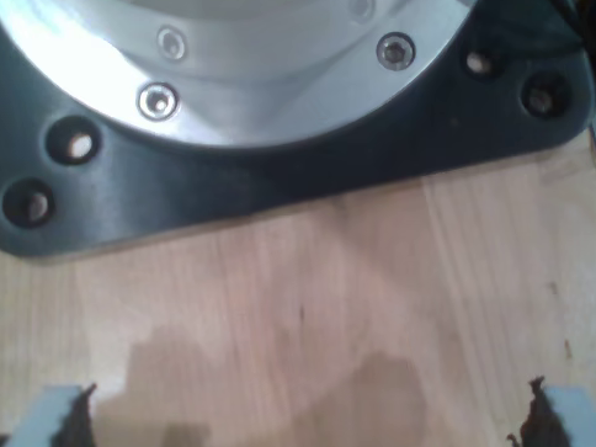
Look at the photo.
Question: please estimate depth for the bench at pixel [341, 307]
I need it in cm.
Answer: Estimated at 17.5 centimeters.

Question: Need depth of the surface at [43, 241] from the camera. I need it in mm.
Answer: About 174 millimeters from the camera.

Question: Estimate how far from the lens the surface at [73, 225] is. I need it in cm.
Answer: I'd estimate 17.4 centimeters.

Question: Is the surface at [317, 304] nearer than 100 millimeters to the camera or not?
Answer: No

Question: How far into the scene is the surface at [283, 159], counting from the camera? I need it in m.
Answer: About 0.173 meters from the camera.

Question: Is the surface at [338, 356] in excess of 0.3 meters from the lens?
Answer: No

